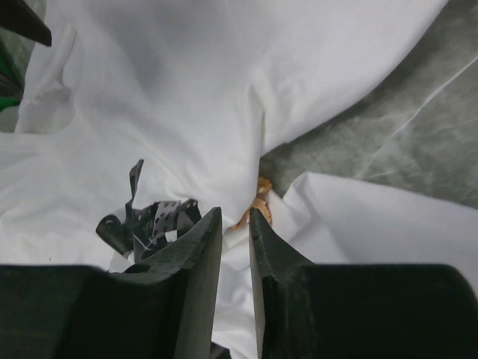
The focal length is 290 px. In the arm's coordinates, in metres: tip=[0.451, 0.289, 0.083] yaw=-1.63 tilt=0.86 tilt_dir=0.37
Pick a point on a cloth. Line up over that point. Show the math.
Cloth: at (191, 87)
Spot straight below the gripper: (275, 196)
Error right in the image ≈ -0.066 m
Error up in the image ≈ 0.077 m
Image right, in the arm's axes = (cos(yaw), sin(yaw)) = (cos(-1.63), sin(-1.63)) = (-0.059, -0.998)
Image up, in the arm's axes = (-sin(yaw), cos(yaw)) = (0.998, -0.059)
Move = error right · image right + error up · image up = -0.066 · (-0.059, -0.998) + 0.077 · (0.998, -0.059) = (0.081, 0.061) m
Target = tip + move = (0.451, 0.289) + (0.081, 0.061) = (0.532, 0.350) m
Distance to move = √(0.081² + 0.061²) = 0.101 m
Already lined up (within 0.02 m)? 0.101 ≥ 0.02, so no
